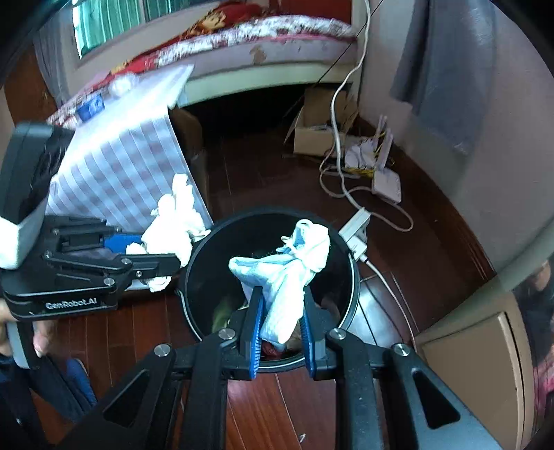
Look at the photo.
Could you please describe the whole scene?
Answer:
This is an indoor room with a dark reddish-brown tiled or wooden floor and a bed with patterned bedding at the back. A round black container sits on the floor in the middle, with robotic grippers reaching in from the bottom and the left. A table with a checked cloth stands on the left, and white cables and a cardboard box lie near the wall on the right.
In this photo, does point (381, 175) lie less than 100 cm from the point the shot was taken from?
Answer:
Yes
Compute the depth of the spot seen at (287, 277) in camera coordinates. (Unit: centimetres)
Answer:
10.3 cm
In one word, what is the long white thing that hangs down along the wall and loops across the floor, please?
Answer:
Cable
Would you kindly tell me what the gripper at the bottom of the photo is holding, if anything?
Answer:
It is holding a crumpled, pale blue and white piece of soft, thin material.
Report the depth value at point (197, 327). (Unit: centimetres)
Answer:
23.3 cm
